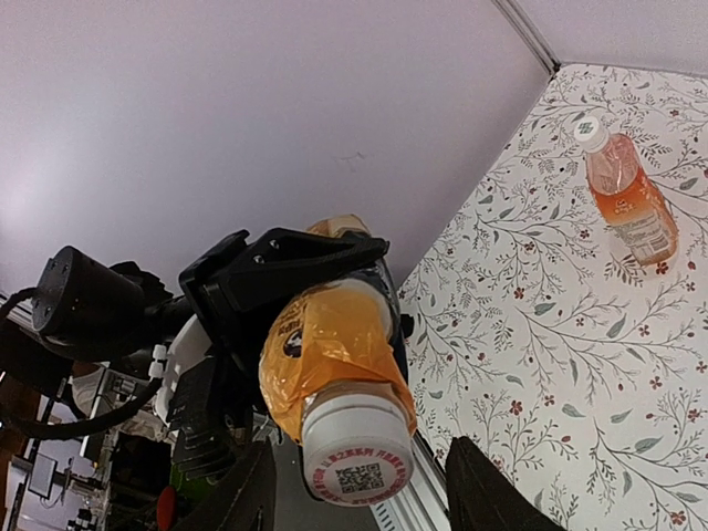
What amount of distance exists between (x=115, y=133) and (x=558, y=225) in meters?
0.699

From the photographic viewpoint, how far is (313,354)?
10.9 cm

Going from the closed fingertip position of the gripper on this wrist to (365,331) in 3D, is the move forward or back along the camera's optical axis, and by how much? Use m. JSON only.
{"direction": "forward", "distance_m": 0.021}

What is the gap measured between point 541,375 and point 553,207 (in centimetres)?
25.5

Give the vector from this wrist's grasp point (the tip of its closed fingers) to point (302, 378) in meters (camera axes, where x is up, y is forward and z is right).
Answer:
(0.018, 0.013, -0.017)

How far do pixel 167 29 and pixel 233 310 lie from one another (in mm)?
530

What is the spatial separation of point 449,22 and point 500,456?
71.1 cm

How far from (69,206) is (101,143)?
4.88 inches

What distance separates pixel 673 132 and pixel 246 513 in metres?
0.620

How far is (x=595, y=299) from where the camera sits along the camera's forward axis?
40.2 cm

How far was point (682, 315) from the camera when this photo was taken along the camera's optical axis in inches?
11.87

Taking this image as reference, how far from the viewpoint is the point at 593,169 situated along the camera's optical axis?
0.309 m

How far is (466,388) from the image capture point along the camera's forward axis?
49.6cm

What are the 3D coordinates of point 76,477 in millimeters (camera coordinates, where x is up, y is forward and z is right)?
(-1762, 2162, -2298)

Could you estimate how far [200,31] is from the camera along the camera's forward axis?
0.475 meters

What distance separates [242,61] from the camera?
518mm

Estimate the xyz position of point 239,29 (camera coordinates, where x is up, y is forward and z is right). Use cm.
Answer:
(36.7, 49.4, -18.2)

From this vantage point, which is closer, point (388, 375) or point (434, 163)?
point (388, 375)

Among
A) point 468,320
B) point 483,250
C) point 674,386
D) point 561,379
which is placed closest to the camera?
point 674,386

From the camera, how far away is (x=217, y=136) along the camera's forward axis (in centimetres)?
55.7

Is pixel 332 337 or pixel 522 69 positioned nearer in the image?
pixel 332 337

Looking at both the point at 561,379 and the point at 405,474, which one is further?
the point at 561,379

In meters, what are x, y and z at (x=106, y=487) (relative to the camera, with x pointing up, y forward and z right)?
(-1.861, 2.275, -2.072)

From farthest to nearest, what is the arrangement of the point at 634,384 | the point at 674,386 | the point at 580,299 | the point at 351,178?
the point at 351,178 → the point at 580,299 → the point at 634,384 → the point at 674,386

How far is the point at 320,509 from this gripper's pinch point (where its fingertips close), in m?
0.625

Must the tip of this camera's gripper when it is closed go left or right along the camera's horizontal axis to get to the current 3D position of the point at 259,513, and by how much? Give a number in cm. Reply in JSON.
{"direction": "left", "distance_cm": 2.5}

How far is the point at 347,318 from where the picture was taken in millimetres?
118
